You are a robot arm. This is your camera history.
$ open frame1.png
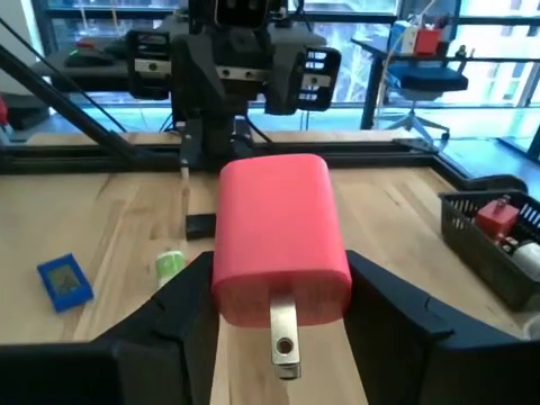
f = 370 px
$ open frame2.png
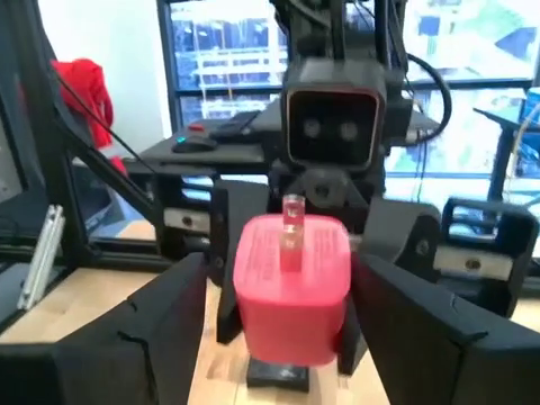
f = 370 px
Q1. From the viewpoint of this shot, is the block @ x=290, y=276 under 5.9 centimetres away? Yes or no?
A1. no

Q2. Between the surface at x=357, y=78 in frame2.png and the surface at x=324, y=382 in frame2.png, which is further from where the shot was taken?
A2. the surface at x=324, y=382 in frame2.png

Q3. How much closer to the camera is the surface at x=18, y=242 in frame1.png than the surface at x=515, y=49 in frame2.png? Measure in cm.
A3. 260.2 centimetres

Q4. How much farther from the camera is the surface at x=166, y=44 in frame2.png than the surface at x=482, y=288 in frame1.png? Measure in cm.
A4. 284.2 centimetres

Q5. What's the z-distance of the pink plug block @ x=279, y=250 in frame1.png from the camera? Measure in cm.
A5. 8.3 centimetres

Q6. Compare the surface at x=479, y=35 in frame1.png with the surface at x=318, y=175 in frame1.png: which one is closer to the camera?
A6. the surface at x=318, y=175 in frame1.png

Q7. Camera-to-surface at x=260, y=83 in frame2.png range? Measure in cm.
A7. 330.8 centimetres

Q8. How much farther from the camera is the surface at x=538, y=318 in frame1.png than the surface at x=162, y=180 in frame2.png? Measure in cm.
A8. 12.7 centimetres

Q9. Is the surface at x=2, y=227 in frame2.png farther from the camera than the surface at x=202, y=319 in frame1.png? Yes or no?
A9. yes

